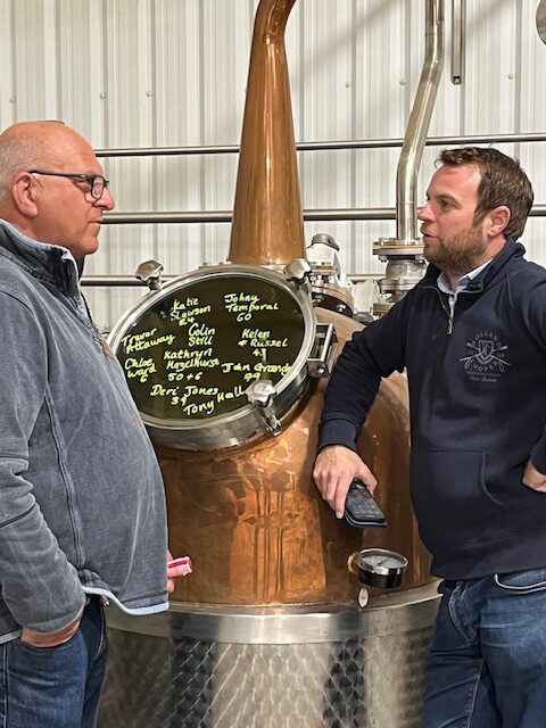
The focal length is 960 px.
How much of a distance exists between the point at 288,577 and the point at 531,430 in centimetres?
52

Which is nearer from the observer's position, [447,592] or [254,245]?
[447,592]

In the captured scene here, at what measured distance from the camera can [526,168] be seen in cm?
308

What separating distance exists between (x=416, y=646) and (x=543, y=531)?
437 mm

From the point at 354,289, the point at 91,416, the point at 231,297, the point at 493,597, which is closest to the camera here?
the point at 91,416

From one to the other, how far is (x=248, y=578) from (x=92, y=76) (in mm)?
2290

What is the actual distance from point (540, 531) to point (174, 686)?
2.44 feet

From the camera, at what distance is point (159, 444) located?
1.80m

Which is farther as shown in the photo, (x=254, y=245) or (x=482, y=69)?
(x=482, y=69)

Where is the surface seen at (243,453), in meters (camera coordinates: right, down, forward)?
(-0.05, 0.17, 1.79)

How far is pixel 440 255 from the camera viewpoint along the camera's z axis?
1.68 metres

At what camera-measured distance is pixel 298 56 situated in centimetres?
322

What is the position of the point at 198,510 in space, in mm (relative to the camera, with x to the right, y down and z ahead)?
(-140, 274, 1792)

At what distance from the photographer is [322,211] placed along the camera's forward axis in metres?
3.09

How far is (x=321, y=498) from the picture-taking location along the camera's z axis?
1.78 meters

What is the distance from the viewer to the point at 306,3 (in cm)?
321

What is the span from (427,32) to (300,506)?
1587 millimetres

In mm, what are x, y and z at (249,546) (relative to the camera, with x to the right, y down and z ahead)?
(-43, 336, 1760)

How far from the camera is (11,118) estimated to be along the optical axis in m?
3.59

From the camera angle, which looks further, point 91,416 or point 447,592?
point 447,592

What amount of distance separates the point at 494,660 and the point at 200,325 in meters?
0.84

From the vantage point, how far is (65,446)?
4.15 feet

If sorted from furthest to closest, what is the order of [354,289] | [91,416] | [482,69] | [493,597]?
1. [482,69]
2. [354,289]
3. [493,597]
4. [91,416]
